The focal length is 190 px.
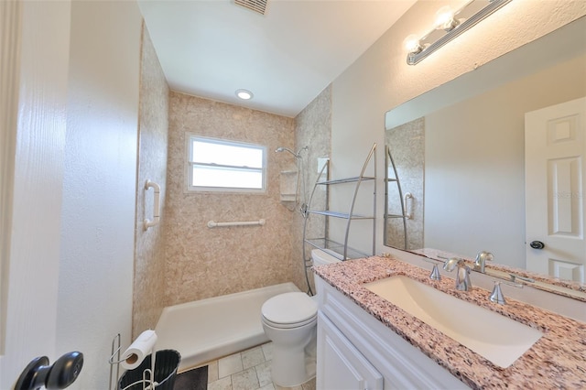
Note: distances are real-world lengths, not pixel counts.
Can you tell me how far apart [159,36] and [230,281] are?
2268mm

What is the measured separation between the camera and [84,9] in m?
0.67

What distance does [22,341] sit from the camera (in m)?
0.30

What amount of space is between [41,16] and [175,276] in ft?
7.09

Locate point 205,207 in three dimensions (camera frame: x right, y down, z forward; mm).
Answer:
(-962, 136, 2109)

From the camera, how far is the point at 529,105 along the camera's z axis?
703 mm

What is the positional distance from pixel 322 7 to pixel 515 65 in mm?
959

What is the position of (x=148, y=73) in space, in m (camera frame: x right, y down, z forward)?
(-1.00, -0.84, 1.32)

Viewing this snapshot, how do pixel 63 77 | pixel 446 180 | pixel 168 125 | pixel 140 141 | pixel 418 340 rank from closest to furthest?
pixel 63 77 < pixel 418 340 < pixel 446 180 < pixel 140 141 < pixel 168 125

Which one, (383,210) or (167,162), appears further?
(167,162)

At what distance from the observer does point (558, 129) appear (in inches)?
25.3

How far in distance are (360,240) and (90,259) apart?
145 cm

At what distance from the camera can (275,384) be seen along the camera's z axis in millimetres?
1276

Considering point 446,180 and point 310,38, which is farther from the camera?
point 310,38

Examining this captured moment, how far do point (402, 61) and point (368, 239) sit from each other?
3.70ft

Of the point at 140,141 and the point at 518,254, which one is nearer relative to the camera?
the point at 518,254

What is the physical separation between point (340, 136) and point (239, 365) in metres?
1.95

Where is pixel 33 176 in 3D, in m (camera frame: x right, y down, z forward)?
(-0.43, -0.03, 0.32)

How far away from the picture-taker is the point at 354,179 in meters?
1.41

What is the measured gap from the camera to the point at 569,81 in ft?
2.05

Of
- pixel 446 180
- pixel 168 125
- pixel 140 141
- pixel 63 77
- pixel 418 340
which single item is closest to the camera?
pixel 63 77

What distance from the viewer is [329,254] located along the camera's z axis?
1524mm

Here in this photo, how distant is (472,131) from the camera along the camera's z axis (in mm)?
858
